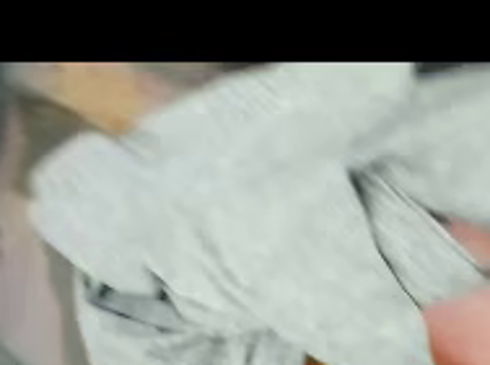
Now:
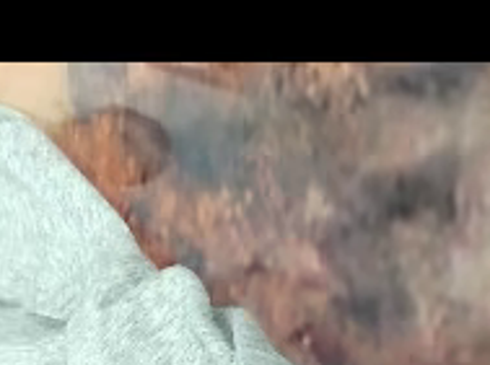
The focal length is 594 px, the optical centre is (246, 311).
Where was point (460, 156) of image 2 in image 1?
out of view
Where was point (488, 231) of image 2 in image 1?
out of view
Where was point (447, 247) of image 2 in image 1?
out of view
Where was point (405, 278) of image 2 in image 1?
out of view
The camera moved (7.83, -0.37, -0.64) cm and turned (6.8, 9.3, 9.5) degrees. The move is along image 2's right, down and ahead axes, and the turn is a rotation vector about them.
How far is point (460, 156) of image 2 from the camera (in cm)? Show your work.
Same point in image 1: out of view, so can't triangulate
Depth ~ 18.9 cm
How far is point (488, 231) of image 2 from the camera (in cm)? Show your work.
Same point in image 1: out of view, so can't triangulate
Depth ~ 18.5 cm
